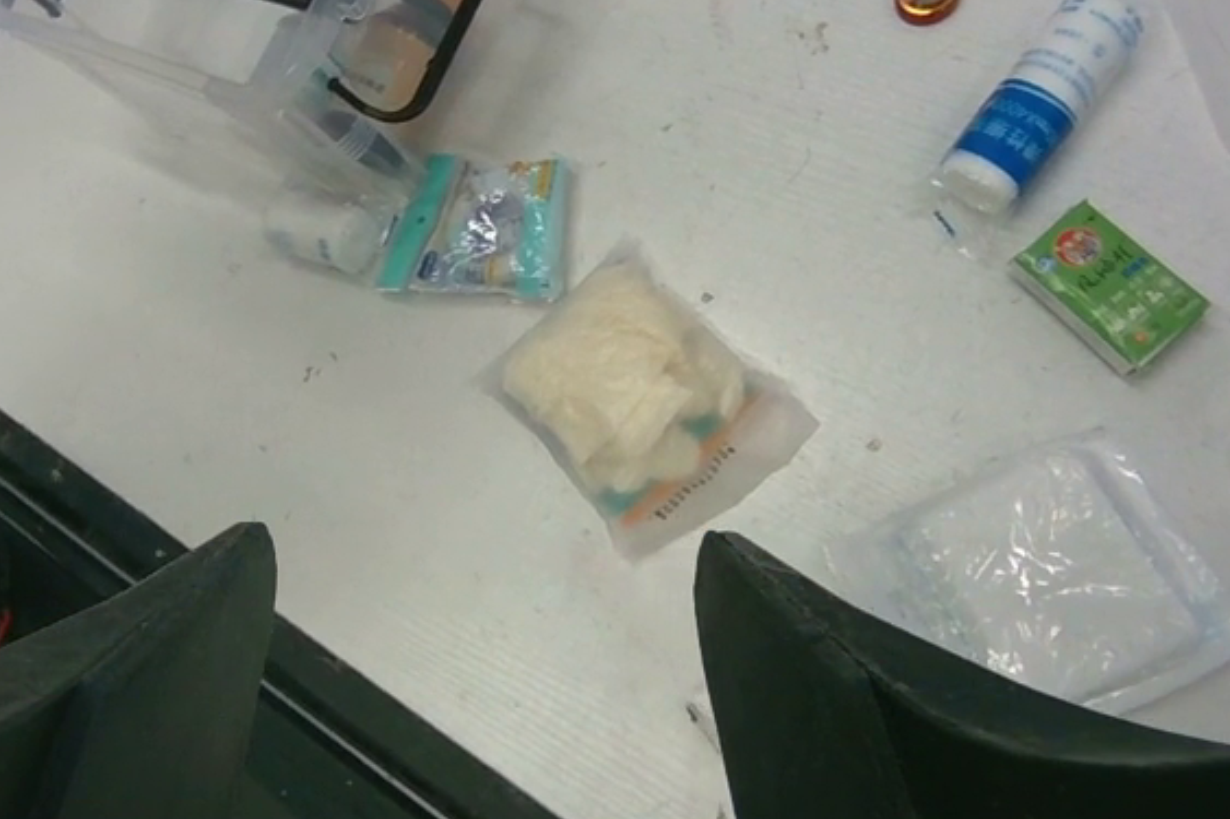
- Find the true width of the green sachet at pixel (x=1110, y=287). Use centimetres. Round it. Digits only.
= 4
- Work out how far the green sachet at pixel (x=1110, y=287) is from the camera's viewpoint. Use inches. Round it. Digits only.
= 13
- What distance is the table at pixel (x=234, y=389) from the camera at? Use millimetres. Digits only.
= 499
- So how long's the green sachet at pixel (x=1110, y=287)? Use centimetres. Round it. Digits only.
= 6
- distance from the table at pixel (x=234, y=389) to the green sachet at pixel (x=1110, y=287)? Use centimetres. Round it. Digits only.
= 39
